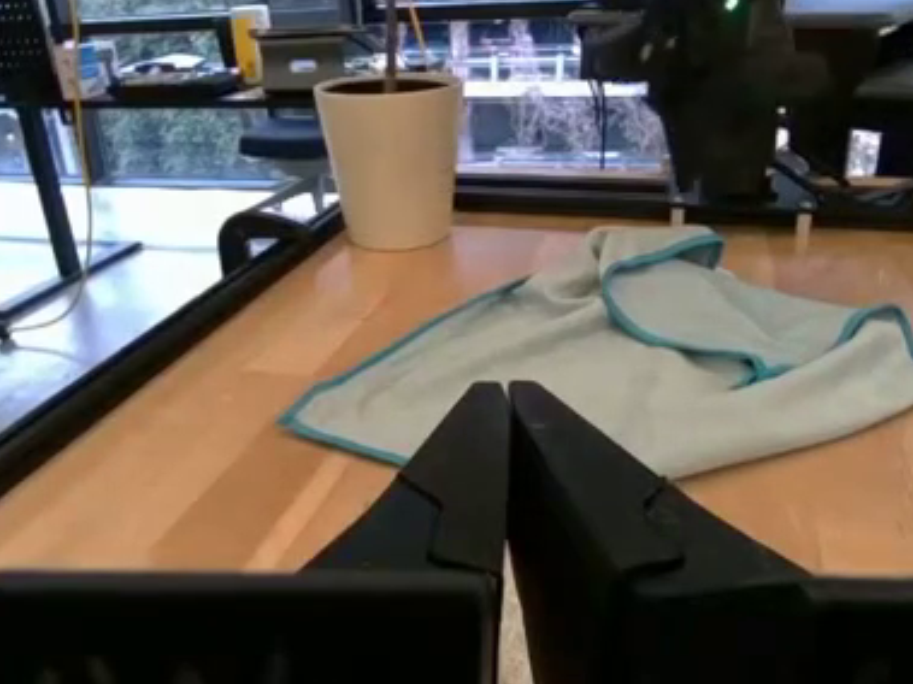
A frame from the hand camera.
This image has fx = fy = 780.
Measured at the fingertips, my distance to the light grey towel @ x=726, y=372 is 0.383 m.
